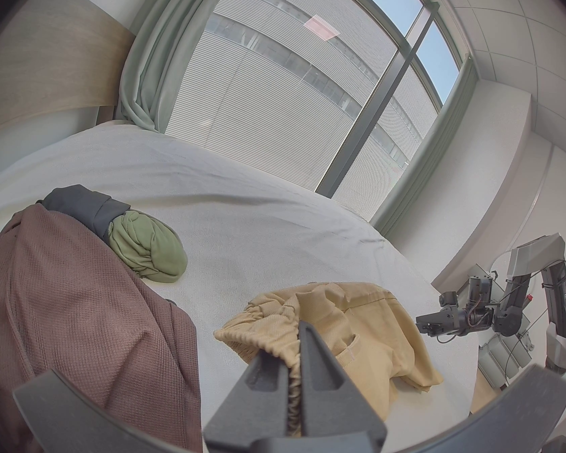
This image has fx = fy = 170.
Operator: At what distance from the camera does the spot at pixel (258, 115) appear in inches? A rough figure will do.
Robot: 42 inches
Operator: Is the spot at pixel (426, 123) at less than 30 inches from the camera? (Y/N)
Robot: N
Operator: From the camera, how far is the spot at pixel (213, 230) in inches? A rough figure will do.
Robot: 14 inches
